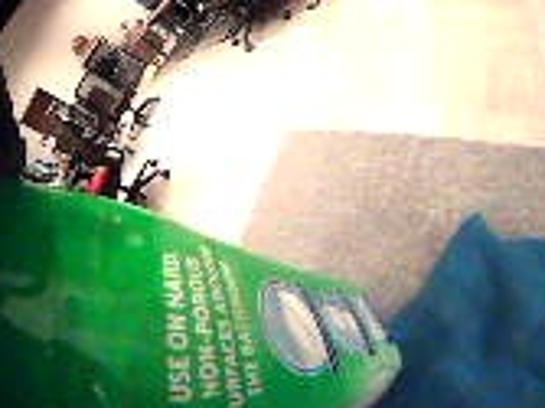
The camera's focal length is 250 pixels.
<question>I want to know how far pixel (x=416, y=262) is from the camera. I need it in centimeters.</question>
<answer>About 16.4 centimeters.</answer>
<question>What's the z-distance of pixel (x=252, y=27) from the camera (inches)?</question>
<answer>About 71.8 inches.</answer>
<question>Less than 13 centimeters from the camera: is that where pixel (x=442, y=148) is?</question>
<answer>No.</answer>
